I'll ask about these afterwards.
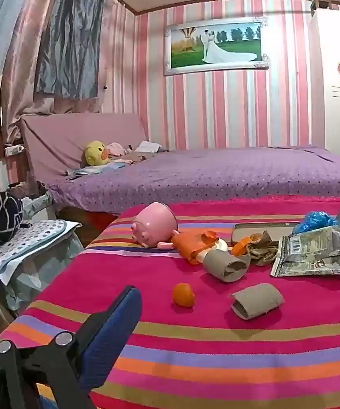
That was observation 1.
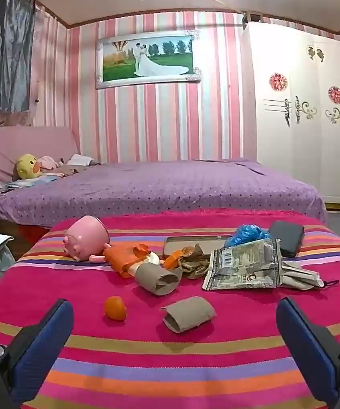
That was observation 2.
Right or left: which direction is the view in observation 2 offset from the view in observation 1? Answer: right
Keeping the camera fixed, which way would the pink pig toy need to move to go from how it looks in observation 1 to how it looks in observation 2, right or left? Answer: left
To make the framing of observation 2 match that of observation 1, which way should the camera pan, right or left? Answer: left
